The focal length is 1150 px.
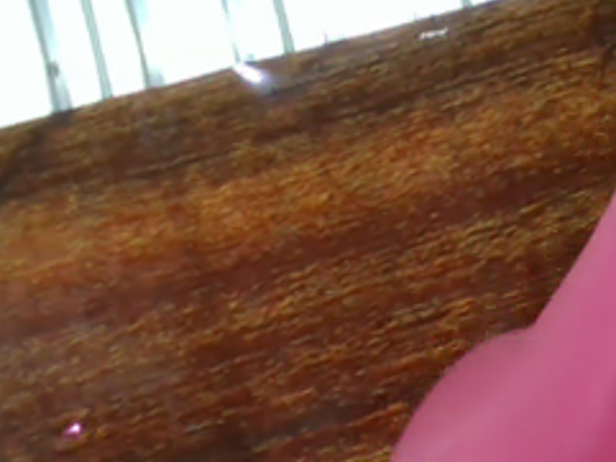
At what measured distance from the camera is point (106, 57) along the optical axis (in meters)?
0.519

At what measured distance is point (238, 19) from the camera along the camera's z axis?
515 mm

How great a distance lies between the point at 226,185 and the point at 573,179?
5.88 inches

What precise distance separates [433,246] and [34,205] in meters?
0.170

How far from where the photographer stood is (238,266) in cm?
50.1

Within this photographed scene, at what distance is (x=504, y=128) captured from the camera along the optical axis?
1.629 ft

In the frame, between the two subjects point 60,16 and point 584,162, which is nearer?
point 584,162

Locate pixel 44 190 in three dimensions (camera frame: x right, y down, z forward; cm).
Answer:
(-11.0, -1.7, 51.4)

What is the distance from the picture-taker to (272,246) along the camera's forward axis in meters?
0.501

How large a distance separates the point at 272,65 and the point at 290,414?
15.1cm

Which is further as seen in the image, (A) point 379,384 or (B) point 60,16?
(B) point 60,16

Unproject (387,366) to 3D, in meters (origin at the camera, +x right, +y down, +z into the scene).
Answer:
(0.033, 0.058, 0.490)

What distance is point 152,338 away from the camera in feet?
1.646

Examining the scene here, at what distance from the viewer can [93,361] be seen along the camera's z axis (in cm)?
50.3

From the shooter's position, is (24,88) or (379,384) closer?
(379,384)

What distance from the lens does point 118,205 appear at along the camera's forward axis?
510 millimetres

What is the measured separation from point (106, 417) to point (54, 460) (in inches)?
1.08

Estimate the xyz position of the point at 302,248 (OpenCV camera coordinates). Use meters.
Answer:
(-0.002, 0.008, 0.499)

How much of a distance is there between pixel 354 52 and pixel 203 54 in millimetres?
65

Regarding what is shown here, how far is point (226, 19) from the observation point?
0.515 metres
